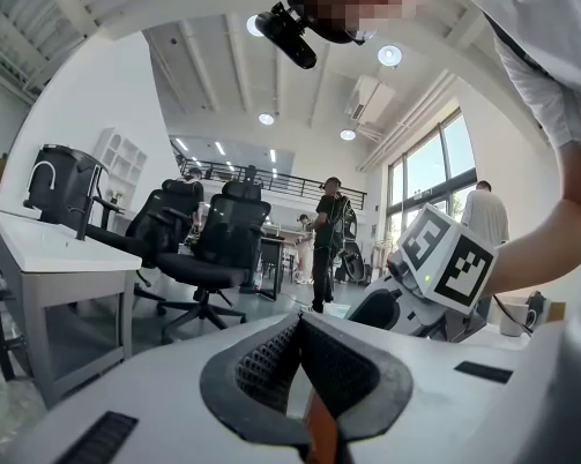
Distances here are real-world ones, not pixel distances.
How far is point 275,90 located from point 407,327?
7460 millimetres

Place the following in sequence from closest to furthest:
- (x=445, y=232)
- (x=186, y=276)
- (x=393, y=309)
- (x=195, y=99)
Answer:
1. (x=445, y=232)
2. (x=393, y=309)
3. (x=186, y=276)
4. (x=195, y=99)

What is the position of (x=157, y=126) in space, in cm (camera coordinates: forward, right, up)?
(278.3, -275.5, 216.9)

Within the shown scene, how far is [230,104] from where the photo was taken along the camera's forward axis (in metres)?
6.09

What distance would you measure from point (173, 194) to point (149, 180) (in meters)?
2.51

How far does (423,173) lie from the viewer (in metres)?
4.06

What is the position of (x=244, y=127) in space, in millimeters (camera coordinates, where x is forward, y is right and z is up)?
(6439, -1925, 4297)

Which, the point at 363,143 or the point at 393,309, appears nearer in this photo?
the point at 393,309

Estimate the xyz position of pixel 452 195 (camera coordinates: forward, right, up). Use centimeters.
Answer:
(304.3, 368.2, 83.7)

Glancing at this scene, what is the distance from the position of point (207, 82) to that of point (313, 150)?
189.28 inches

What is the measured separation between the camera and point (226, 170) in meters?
6.87

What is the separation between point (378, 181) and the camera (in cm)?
583.8

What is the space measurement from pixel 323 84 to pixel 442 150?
13.741ft

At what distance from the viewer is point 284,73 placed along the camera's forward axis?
179.29 inches

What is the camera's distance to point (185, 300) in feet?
4.65

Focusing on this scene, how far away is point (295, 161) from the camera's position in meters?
6.63

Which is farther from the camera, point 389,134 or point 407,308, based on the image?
point 389,134

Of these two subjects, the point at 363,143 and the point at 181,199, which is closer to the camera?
the point at 181,199

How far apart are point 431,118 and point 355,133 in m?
2.57

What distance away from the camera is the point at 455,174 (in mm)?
2934

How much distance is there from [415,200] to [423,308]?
5372 mm

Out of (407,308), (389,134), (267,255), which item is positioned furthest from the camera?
(389,134)

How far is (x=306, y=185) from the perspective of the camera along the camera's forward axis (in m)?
6.65
